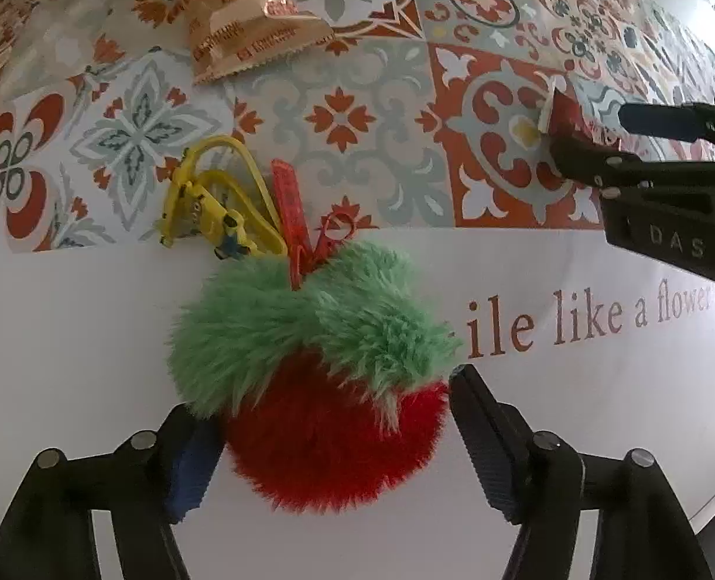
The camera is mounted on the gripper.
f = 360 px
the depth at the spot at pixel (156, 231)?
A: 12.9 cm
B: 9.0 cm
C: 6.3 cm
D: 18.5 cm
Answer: A: 12.9 cm
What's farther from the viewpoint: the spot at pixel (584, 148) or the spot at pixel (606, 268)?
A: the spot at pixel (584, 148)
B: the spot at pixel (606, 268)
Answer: B: the spot at pixel (606, 268)
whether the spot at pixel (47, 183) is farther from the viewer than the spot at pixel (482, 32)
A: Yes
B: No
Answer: B: No
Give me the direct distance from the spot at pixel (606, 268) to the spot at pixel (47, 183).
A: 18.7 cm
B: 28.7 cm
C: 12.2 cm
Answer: B: 28.7 cm
